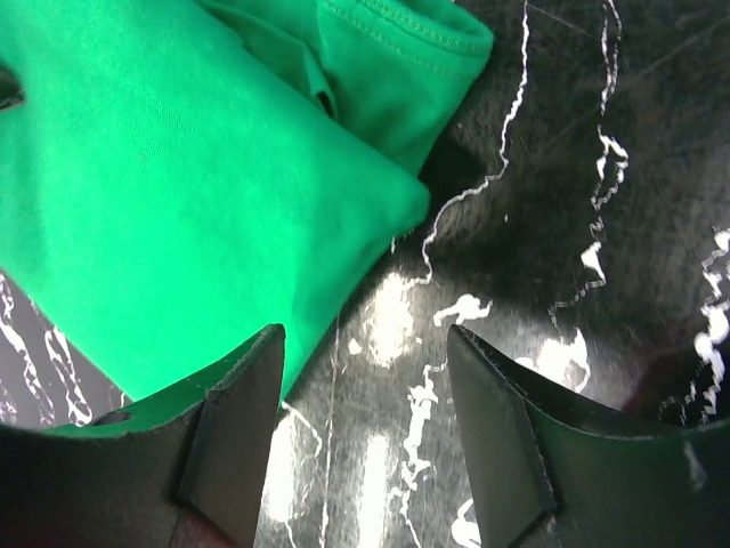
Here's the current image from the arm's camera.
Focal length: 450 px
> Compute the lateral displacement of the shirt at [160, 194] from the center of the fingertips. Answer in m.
Estimate: 0.082m to the left.
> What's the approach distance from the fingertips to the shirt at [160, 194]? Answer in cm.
6.0cm or so.
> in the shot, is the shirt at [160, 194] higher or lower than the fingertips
In the shot, the shirt at [160, 194] appears higher than the fingertips.
